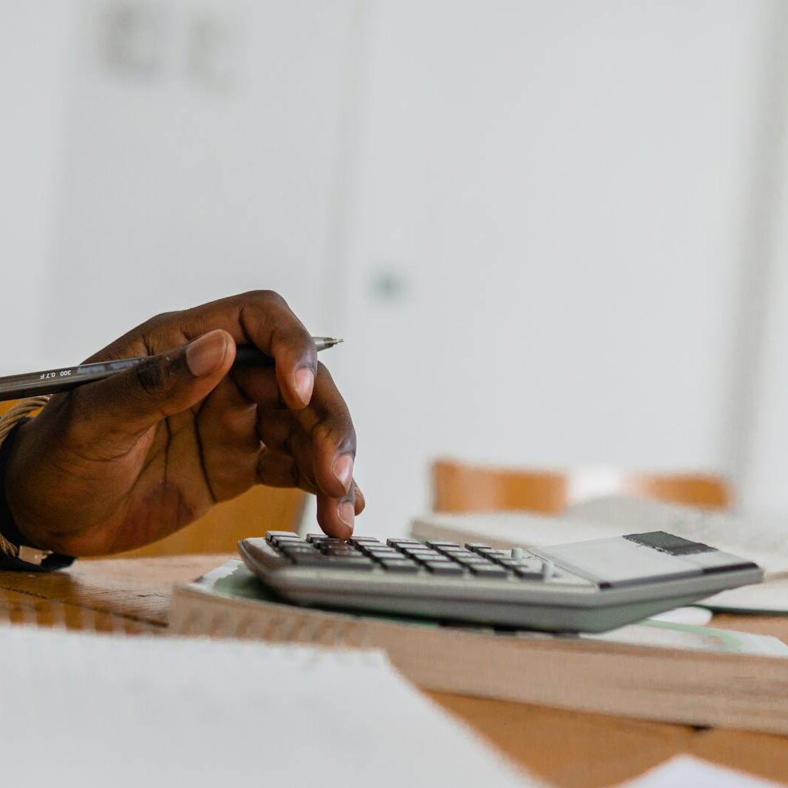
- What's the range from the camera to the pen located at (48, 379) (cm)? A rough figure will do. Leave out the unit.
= 56
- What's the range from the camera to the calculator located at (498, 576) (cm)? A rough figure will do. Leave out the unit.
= 47
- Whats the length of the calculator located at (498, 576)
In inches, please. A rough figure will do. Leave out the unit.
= 6
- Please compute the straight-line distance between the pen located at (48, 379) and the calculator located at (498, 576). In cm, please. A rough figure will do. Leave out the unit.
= 18
